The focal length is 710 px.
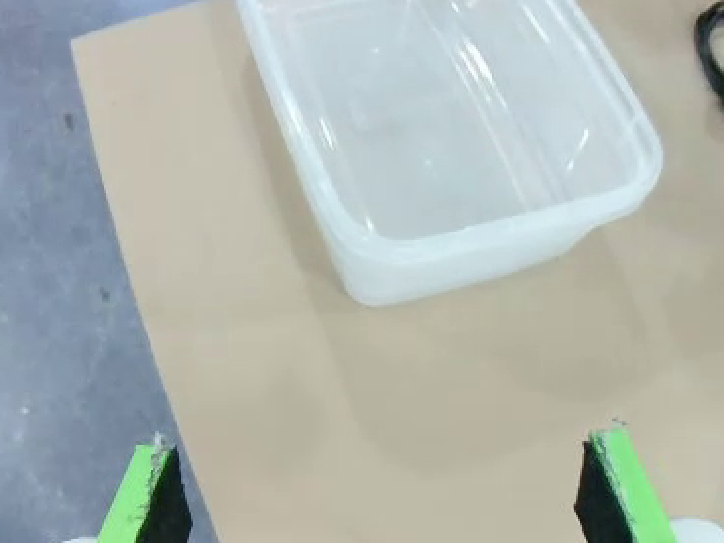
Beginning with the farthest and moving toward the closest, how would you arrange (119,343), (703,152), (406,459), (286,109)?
(119,343) → (703,152) → (406,459) → (286,109)

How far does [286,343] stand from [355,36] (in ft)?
0.860

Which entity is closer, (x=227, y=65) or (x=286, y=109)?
(x=286, y=109)

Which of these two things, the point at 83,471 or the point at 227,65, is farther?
the point at 83,471

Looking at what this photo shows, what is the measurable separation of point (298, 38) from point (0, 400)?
3.570ft

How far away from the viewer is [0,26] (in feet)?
5.558

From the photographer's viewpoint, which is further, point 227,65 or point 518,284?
point 227,65

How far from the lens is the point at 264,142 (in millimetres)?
513

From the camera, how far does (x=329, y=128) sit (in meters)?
0.517

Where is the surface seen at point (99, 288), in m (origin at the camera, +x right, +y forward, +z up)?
(-0.543, 1.409, -0.034)

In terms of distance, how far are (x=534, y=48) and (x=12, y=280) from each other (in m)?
1.264

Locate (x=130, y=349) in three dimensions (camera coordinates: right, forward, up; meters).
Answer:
(-0.459, 1.361, -0.153)

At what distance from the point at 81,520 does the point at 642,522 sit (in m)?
1.311

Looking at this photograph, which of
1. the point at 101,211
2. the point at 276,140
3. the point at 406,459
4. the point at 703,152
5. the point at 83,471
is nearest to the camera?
the point at 406,459

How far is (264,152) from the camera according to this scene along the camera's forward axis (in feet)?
1.672

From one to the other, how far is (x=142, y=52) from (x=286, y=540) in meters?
0.388

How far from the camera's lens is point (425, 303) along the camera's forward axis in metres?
0.470

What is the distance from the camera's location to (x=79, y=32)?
1704 millimetres

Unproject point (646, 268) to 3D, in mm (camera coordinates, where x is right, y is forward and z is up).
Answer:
(211, 501, 2)

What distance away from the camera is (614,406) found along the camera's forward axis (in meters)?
0.453

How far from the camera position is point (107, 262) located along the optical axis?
1.436 meters

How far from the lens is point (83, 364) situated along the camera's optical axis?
1.337 meters

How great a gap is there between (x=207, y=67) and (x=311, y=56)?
83 mm
